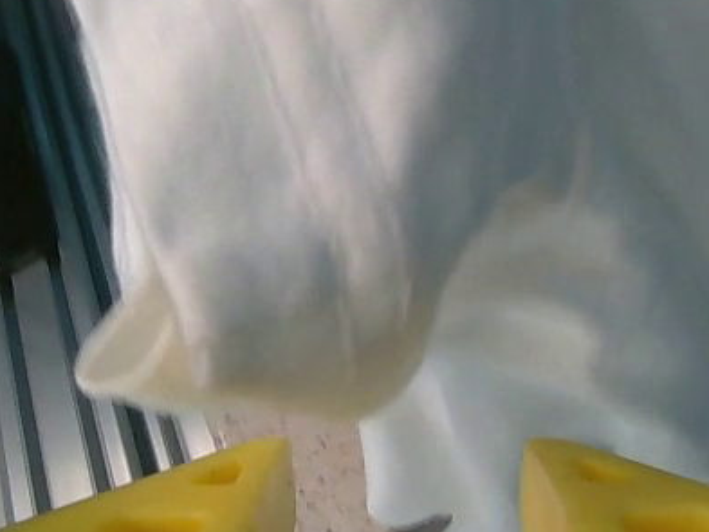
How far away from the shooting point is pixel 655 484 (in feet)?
0.25

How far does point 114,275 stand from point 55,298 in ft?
0.11

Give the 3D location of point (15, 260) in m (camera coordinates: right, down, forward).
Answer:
(-0.189, -0.004, 0.405)

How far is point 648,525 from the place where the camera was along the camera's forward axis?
7.2 centimetres

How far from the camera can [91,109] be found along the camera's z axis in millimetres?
458

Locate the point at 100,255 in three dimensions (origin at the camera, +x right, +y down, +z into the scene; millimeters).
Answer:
(-141, -7, 401)

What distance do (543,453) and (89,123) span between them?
0.43 meters

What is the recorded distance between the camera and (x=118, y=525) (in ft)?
0.25

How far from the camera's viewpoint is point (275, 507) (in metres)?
0.09

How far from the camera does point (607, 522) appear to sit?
0.07 metres

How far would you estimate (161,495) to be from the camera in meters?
0.08

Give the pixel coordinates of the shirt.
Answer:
(448, 42)

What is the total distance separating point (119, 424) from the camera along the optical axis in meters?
0.35
